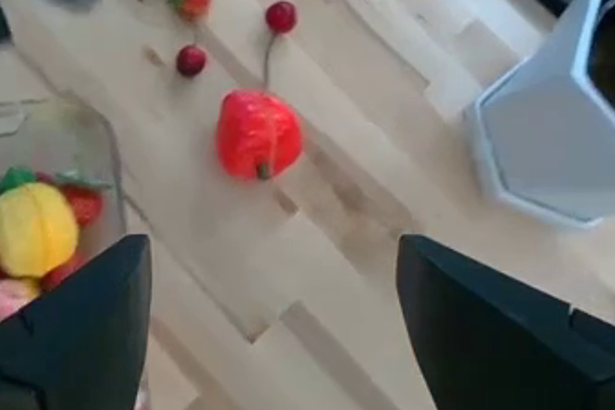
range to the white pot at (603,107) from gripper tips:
27.1 cm
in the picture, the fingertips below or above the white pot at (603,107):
below
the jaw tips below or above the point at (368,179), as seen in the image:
below
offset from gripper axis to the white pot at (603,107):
right 18.0 cm, then down 2.8 cm
